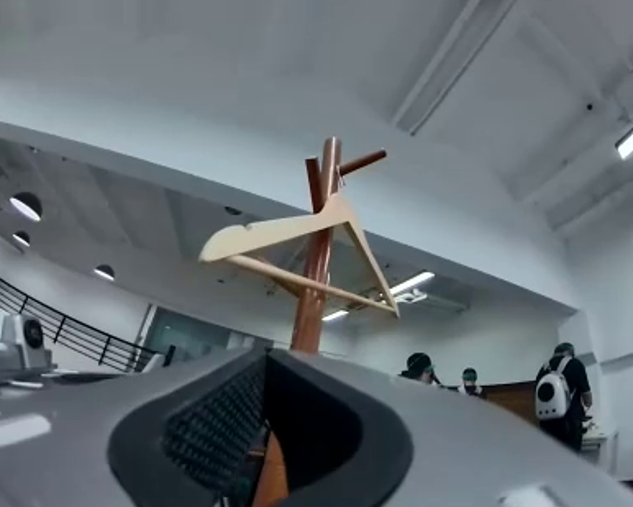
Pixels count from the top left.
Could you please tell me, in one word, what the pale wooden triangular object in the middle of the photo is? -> Hanger
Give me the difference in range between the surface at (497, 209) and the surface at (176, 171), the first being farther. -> 1.04 metres.
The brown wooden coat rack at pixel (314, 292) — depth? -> 0.29 metres.
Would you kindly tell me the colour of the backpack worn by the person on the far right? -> The backpack is mostly white.
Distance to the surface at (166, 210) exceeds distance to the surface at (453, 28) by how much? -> 2.88 metres.
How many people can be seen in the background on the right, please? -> Three people
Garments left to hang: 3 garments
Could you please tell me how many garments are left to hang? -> 3 garments
